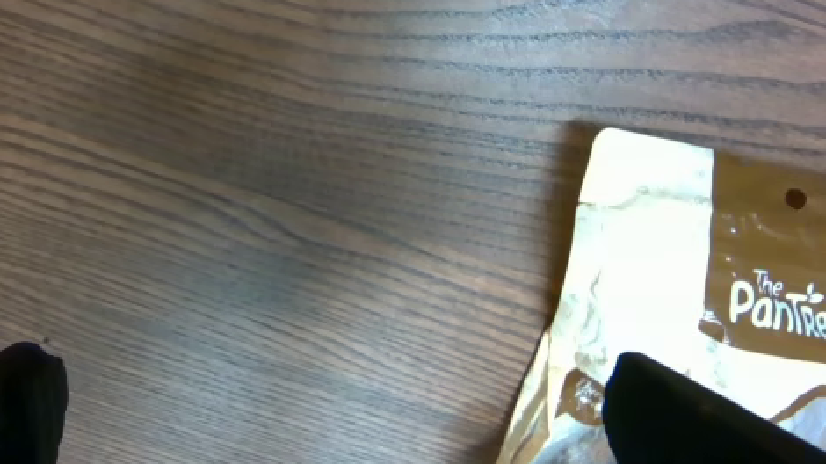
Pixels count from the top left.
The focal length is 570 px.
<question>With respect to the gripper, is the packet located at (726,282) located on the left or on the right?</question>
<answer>Pretty sure it's right.</answer>
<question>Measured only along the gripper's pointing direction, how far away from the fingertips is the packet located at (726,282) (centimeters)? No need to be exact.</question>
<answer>Approx. 10 cm.</answer>
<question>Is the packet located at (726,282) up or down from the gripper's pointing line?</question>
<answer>Move the gripper down.</answer>
